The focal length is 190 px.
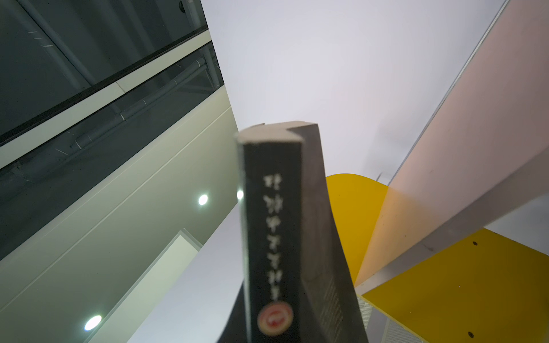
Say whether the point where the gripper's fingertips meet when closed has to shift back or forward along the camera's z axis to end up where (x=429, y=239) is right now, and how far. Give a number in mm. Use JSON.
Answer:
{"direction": "forward", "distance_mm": 34}

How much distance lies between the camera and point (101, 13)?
4.748ft

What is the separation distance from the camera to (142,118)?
1.678 meters

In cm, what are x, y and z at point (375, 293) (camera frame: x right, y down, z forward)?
(14.9, 17.1, 27.6)

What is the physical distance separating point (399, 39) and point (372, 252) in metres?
0.306

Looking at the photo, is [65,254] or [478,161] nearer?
[478,161]

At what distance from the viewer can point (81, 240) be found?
55.03 inches

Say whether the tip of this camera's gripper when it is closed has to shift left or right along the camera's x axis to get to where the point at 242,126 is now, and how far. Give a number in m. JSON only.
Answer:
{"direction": "left", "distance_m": 0.108}

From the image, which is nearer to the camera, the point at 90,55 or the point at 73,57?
the point at 73,57

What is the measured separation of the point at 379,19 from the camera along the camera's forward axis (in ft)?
0.988

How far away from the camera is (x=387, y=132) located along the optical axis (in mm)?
412

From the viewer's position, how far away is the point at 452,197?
11.7 centimetres

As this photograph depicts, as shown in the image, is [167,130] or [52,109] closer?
[52,109]

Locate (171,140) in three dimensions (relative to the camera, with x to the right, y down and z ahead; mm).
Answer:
(-888, -212, 1707)

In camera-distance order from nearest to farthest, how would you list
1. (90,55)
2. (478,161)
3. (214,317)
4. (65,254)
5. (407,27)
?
(478,161) < (407,27) < (214,317) < (65,254) < (90,55)

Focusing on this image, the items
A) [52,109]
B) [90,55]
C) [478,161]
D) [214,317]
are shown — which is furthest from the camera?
[90,55]

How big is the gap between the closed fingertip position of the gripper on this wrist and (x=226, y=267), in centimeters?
77.3

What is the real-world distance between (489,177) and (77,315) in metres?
2.434

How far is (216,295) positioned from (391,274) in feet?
2.353

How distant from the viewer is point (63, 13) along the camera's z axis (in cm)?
129.4

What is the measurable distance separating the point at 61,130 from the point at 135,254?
45.72 inches

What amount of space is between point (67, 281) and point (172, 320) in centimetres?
136.1

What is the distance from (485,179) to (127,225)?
2071 millimetres

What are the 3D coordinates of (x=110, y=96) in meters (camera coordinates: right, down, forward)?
(-1.013, -0.409, 1.210)

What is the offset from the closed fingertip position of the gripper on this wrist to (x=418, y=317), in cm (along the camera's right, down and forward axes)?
(19.8, 13.8, 16.2)

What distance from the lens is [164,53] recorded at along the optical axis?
55.39 inches

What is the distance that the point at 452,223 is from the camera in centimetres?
11.0
